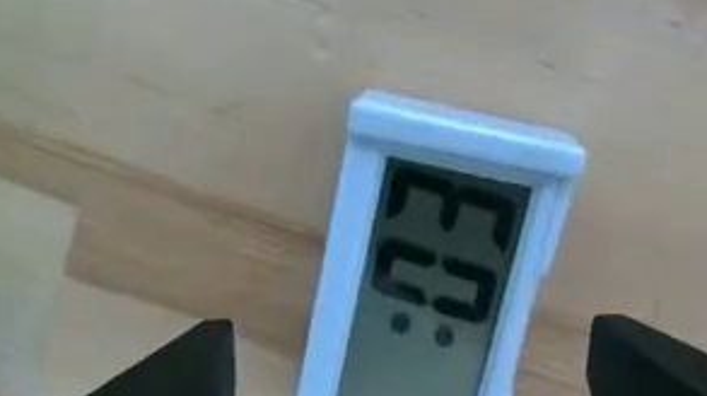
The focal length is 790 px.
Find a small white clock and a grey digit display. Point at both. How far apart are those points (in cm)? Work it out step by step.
Small white clock: at (462, 179), depth ≈ 11.7 cm
Grey digit display: at (445, 235), depth ≈ 12.0 cm
Offset in the image plane ≈ 0.9 cm
Depth offset = 12.0 - 11.7 = 0.3 cm
Distance = √(offset in the image plane² + depth offset²) = √(0.9² + 0.3²) = 0.9 cm
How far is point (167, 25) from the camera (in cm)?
13.0
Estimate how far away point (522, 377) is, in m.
0.137
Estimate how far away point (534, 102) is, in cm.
12.5
